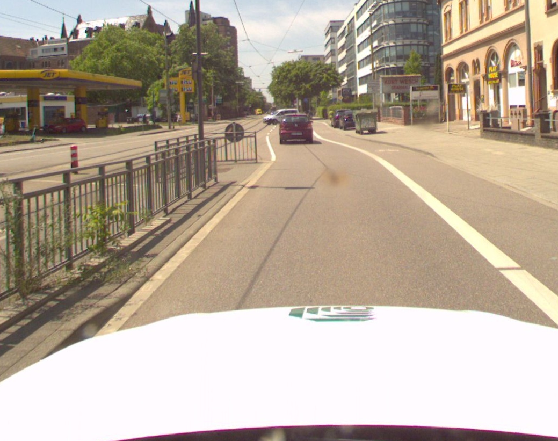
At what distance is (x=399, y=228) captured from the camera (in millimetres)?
6588

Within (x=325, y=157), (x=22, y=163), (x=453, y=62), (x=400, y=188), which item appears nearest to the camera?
(x=400, y=188)

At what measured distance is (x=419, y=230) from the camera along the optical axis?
653 centimetres

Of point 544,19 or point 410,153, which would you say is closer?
point 410,153

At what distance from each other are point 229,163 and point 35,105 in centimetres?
5273

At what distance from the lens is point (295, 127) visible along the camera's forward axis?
78.3 ft

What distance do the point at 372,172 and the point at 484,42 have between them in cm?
1969

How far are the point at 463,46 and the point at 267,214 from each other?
1096 inches

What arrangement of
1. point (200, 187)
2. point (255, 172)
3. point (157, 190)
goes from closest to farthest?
1. point (157, 190)
2. point (200, 187)
3. point (255, 172)

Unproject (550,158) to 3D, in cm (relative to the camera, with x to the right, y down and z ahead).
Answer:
(690, -149, 1266)

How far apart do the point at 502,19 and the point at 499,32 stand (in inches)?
25.8

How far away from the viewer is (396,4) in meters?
68.8

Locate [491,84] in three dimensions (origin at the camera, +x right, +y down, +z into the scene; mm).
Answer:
(11995, -7361, 27490)

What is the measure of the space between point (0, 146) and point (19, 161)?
14868 mm

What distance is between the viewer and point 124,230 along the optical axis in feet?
21.1

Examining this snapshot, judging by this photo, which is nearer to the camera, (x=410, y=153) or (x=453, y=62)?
(x=410, y=153)

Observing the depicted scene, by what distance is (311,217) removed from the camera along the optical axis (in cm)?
744

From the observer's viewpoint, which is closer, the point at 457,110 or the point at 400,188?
the point at 400,188

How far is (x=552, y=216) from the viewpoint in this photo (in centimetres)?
687

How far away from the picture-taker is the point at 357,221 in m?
7.08

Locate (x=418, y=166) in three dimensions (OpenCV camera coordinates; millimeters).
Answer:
(3613, -1333, 13161)

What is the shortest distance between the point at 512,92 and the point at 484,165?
14.3 meters

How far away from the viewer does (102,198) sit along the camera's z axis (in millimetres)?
5601
